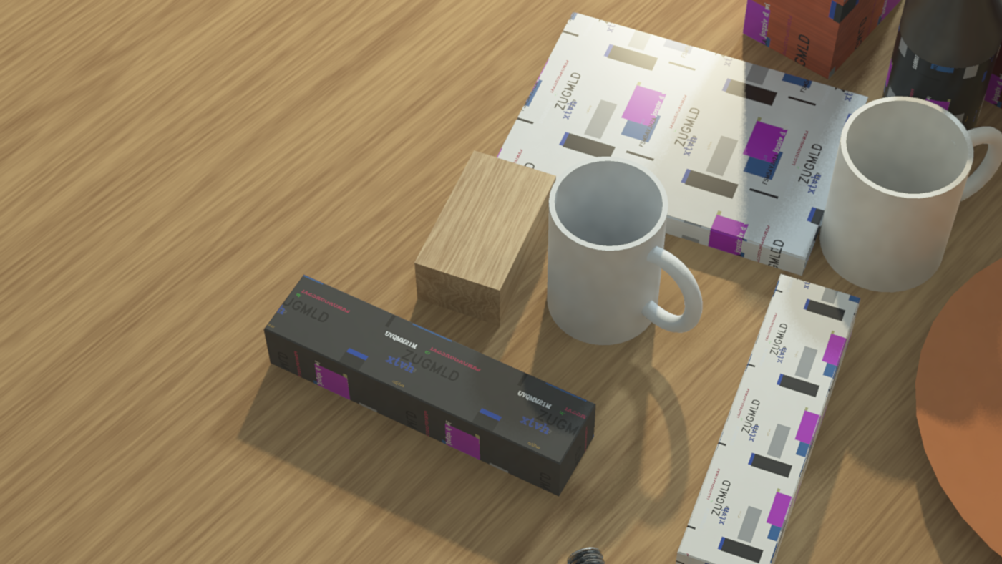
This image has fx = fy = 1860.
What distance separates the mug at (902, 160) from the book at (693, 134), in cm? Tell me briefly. Just about 13.1 cm.
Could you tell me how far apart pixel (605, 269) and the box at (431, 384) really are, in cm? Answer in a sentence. I'd say 11.7 cm.
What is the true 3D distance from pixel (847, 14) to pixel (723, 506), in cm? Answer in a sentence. My estimate is 36.0 cm.
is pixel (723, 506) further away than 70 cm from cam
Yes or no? yes
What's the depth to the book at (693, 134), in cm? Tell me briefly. Roughly 117.3 cm.
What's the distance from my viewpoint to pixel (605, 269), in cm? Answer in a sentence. It's roughly 104.0 cm from the lens.
